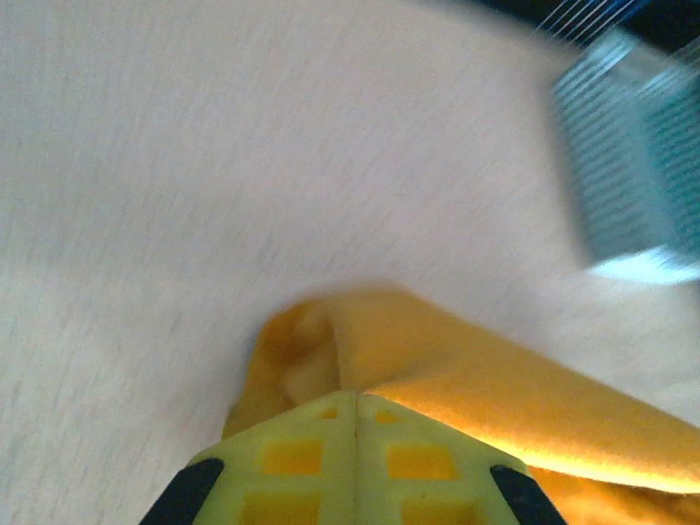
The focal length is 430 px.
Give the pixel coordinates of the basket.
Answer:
(641,164)

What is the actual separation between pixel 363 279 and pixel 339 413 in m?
0.288

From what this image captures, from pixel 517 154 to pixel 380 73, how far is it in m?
0.195

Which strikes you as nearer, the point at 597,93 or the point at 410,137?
the point at 410,137

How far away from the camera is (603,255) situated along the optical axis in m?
0.487

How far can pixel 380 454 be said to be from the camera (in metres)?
0.067

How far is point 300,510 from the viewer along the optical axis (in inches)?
2.33

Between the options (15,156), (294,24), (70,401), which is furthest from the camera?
(294,24)

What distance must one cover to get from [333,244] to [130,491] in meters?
0.222

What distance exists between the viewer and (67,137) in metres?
0.294

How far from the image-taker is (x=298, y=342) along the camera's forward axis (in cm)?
30.0

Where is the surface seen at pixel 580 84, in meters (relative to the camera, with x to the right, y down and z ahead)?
(0.292, -0.225, 0.534)

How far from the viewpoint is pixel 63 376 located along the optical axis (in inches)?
10.03

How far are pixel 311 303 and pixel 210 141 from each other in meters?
0.153

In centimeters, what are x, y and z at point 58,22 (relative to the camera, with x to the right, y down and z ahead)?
(-21.8, -17.9, 31.5)

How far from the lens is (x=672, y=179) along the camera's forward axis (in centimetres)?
60.6

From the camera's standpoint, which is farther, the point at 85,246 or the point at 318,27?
the point at 318,27

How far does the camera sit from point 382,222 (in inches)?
15.47
